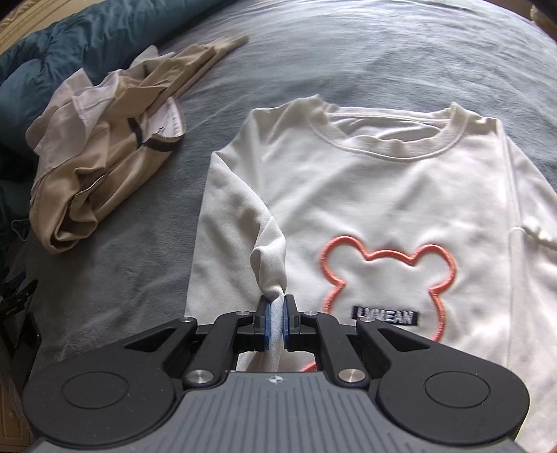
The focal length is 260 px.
Which is further off, the beige garment located at (104, 167) or the spot at pixel (284, 369)?

beige garment located at (104, 167)

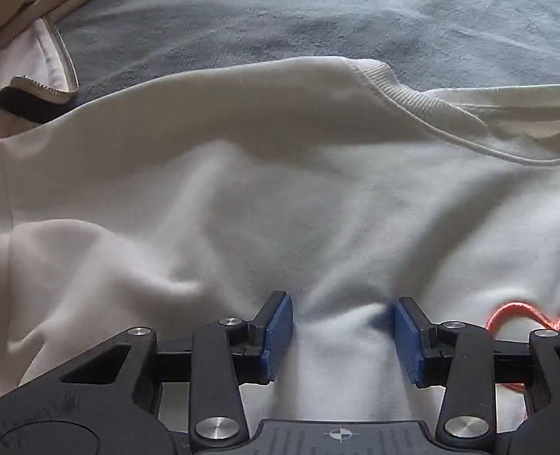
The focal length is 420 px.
Which is further off, the spot at pixel (48, 189) or the spot at pixel (126, 23)?

spot at pixel (126, 23)

